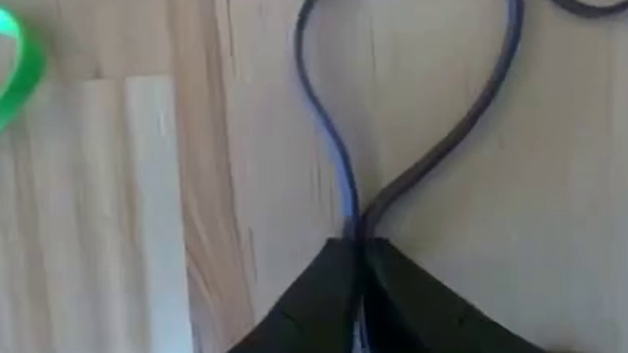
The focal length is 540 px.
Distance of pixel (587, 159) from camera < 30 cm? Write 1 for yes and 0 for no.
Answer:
1
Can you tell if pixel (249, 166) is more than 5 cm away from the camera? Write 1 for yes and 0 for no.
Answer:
1
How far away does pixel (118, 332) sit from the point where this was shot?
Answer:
10.9 cm.
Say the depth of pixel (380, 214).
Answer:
Its depth is about 10.5 cm.
